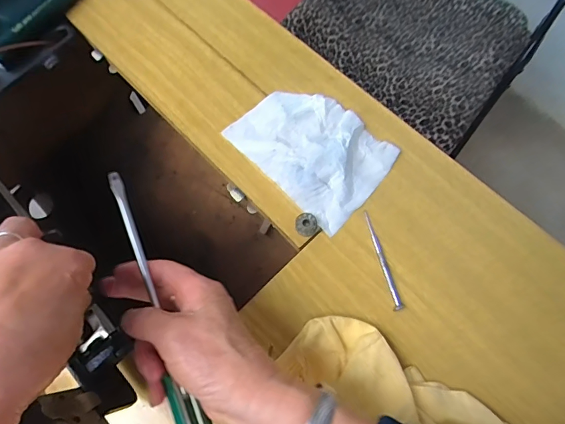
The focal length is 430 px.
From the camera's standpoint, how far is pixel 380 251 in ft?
1.331

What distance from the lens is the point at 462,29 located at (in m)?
0.868

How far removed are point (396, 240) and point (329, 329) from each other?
0.108 metres

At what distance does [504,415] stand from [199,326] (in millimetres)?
264

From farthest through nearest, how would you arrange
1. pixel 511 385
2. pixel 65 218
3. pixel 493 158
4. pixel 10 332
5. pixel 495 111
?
pixel 493 158
pixel 495 111
pixel 65 218
pixel 511 385
pixel 10 332

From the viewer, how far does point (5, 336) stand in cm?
19.8

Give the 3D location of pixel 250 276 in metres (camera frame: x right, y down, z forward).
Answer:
(-0.045, 0.091, 0.605)

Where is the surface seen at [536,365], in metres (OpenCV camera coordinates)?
(0.215, 0.130, 0.370)

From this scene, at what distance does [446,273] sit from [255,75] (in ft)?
0.949

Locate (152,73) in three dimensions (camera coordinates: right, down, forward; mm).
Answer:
(-148, -157, 486)

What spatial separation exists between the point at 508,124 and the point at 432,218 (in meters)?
1.159

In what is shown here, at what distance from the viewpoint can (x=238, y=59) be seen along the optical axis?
491 millimetres

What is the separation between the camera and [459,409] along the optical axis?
345 millimetres

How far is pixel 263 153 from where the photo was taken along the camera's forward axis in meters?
0.443

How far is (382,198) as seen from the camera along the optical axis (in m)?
0.426

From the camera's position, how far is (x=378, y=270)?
1.318 ft

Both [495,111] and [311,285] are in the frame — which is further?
[495,111]

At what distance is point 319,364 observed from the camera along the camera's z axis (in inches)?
14.23

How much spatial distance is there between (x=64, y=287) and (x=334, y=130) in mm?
300

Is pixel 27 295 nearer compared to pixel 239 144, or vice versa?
pixel 27 295

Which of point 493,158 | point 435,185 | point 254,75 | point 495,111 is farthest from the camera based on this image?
point 493,158

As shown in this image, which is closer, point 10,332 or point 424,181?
point 10,332

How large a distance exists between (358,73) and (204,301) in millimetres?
656
